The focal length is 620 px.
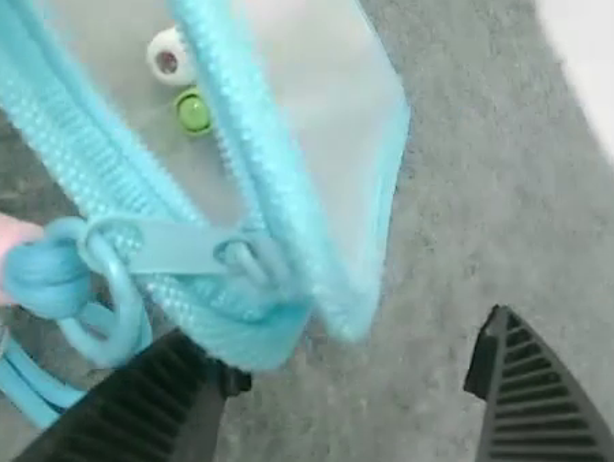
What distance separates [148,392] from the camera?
10.1 cm

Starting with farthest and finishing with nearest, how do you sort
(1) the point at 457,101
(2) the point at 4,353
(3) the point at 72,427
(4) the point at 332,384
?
1. (1) the point at 457,101
2. (4) the point at 332,384
3. (2) the point at 4,353
4. (3) the point at 72,427

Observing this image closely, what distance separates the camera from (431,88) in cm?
30.9

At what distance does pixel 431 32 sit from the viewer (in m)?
0.32

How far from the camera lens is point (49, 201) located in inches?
7.76

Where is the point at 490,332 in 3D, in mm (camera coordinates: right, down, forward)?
(35, 19, 120)

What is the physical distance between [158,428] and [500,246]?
245 millimetres

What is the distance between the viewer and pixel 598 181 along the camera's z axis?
369mm

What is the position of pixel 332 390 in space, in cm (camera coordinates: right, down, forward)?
(0.9, 6.0, 23.9)

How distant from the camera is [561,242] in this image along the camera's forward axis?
337mm

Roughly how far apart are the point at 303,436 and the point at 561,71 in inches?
10.57

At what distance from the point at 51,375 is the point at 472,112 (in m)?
0.24

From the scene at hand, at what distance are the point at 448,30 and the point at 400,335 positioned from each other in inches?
6.52

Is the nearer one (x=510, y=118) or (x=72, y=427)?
(x=72, y=427)

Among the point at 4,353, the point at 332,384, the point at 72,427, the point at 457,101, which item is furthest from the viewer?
the point at 457,101

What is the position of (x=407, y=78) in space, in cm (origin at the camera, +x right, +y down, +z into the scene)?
(4.9, -7.4, 30.2)

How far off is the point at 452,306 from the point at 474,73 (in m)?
0.13

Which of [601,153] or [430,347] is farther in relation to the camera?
[601,153]

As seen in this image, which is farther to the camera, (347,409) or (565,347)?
(565,347)

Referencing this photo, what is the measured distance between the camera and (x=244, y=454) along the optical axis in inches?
8.40

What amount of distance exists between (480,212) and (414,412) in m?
0.10

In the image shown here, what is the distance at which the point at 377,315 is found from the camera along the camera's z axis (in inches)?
10.18

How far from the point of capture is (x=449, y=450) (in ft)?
0.86
